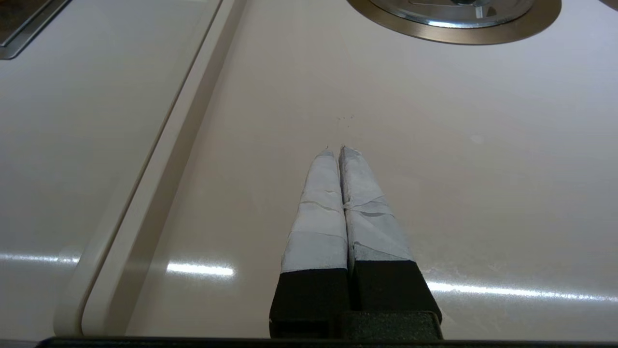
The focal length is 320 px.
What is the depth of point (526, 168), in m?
0.274
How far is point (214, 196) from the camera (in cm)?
25.8
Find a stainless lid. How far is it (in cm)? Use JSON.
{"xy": [447, 13], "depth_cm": 39.6}
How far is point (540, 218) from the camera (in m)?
0.247
